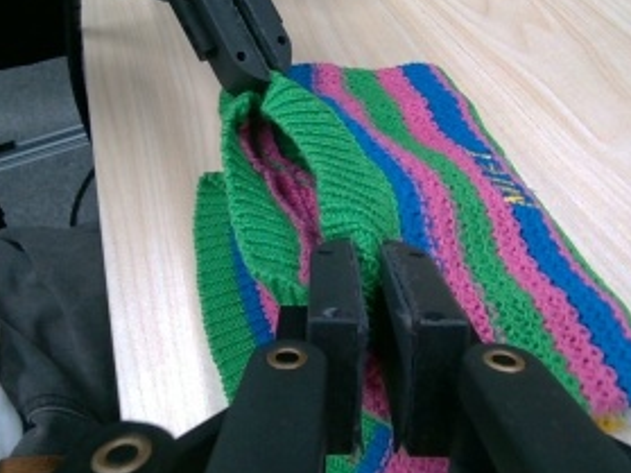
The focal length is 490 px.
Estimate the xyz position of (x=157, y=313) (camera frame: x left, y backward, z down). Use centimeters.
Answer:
(6.4, -20.0, 3.1)

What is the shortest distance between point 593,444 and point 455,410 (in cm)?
2.4

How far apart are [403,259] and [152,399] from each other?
128 millimetres

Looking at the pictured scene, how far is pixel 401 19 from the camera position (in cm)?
29.4

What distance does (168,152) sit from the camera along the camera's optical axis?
252 mm

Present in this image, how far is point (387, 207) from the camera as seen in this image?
0.395ft

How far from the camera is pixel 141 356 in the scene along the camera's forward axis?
0.190 m

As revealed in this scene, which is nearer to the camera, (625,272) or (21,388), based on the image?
(625,272)

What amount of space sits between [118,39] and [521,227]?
279mm

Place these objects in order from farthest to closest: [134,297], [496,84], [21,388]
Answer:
1. [21,388]
2. [496,84]
3. [134,297]

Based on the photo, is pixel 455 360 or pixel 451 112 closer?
pixel 455 360

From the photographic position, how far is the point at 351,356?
0.242 ft

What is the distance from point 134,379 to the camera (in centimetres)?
18.5

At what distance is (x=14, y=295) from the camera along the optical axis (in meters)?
0.312

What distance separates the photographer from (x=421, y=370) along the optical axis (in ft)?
0.241

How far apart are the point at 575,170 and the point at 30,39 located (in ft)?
4.095

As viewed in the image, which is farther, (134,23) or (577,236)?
(134,23)

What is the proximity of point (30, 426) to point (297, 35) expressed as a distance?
276 millimetres

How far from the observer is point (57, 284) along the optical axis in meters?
0.315

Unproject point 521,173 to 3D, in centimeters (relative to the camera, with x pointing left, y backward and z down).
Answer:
(-9.1, -21.8, -2.8)

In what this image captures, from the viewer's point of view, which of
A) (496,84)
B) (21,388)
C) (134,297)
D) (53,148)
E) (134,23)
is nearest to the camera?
(134,297)

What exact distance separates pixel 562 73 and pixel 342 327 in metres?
0.236

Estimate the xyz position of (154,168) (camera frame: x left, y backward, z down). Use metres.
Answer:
(0.080, -0.247, -0.034)
